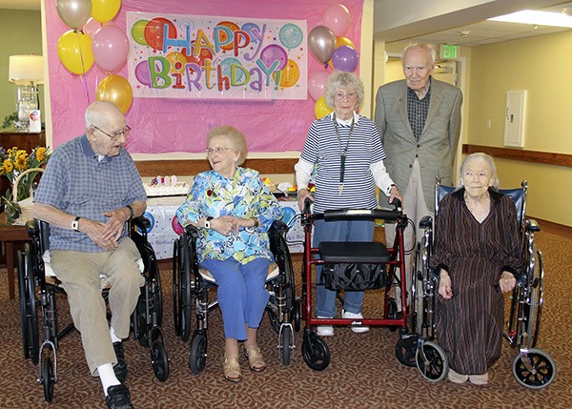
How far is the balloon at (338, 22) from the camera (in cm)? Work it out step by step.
Endpoints: (336, 3), (336, 37)
Physical span ~ 27.8 cm
Span in the image = 37 - 3 = 34 px
Focal length ~ 620 px
Distance = focal length * physical span / span in the image = 620 * 27.8 / 34 = 506.9 cm
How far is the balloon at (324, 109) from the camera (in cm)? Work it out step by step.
Endpoints: (318, 98), (328, 114)
Physical span ~ 15.9 cm
Span in the image = sqrt((328 - 318)**2 + (114 - 98)**2) = 19 px
Distance = focal length * physical span / span in the image = 620 * 15.9 / 19 = 518.8 cm
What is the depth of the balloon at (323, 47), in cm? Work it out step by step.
Endpoints: (322, 25), (322, 64)
Physical span ~ 31.9 cm
Span in the image = 64 - 25 = 39 px
Distance = focal length * physical span / span in the image = 620 * 31.9 / 39 = 507.1 cm
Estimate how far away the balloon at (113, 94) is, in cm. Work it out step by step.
Endpoints: (97, 84), (132, 102)
Physical span ~ 29.2 cm
Span in the image = sqrt((132 - 97)**2 + (102 - 84)**2) = 39 px
Distance = focal length * physical span / span in the image = 620 * 29.2 / 39 = 464.2 cm
